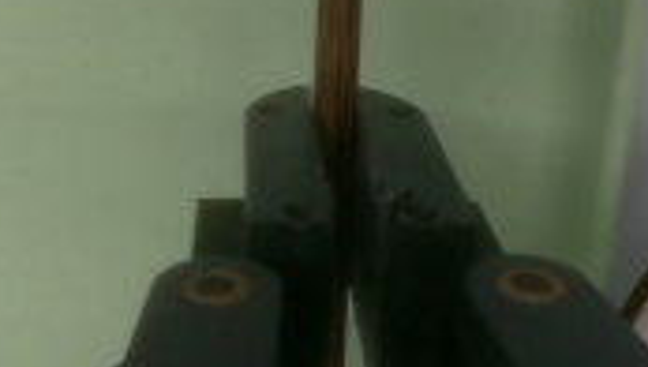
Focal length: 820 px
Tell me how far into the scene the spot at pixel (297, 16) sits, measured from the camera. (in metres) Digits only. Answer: 0.132
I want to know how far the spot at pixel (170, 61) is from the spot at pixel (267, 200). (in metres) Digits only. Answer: 0.065
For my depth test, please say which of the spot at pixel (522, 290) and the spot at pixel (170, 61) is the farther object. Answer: spot at pixel (170, 61)
